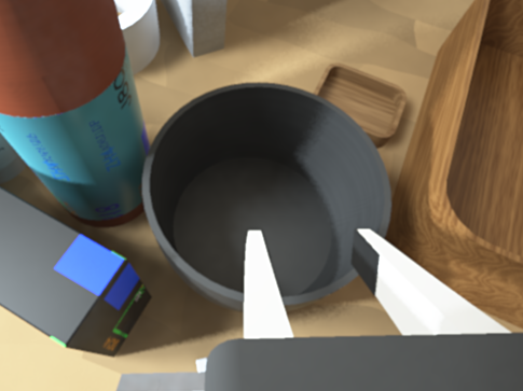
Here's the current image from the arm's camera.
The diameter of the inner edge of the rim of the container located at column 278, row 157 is 4.9 inches.
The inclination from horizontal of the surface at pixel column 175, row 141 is 88°.
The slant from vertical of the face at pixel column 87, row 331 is 0°.
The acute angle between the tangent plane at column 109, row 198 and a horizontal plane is 90°.
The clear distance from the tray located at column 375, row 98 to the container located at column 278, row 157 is 1.8 inches.
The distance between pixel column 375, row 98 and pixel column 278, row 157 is 4.4 inches.
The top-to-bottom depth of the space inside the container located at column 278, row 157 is 2.7 inches.
